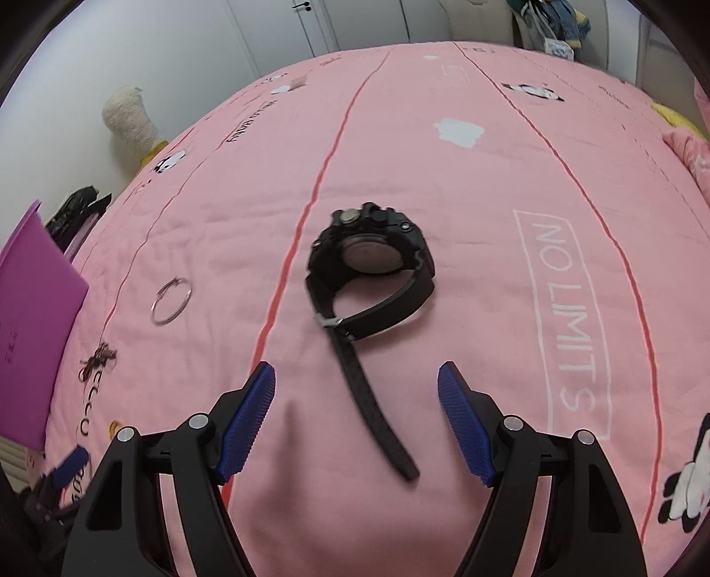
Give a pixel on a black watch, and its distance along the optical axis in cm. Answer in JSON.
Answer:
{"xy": [372, 253], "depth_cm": 14.4}

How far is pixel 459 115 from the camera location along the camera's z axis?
265 mm

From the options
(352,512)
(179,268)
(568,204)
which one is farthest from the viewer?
(179,268)

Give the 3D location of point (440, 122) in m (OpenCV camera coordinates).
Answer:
(0.100, -0.214, 0.260)

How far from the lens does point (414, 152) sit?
0.231 m

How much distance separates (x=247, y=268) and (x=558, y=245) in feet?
0.737

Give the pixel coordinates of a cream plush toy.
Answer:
(128, 115)

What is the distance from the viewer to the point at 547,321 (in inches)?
4.82

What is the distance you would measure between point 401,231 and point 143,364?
22.3cm

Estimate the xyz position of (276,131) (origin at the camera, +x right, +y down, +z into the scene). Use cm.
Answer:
(-12.3, -26.4, 34.6)

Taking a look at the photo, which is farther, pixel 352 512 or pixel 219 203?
pixel 219 203

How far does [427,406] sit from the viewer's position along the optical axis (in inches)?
4.65

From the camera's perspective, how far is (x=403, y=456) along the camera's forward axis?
0.103 m

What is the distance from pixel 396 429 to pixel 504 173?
0.705ft

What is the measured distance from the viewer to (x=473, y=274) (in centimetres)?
14.8

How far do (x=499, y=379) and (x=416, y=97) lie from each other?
40.2 centimetres

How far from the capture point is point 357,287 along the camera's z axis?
0.162 meters

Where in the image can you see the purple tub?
(31, 319)

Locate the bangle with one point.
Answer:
[170,302]

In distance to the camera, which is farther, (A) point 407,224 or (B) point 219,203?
(B) point 219,203

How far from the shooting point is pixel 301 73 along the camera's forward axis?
0.641 metres
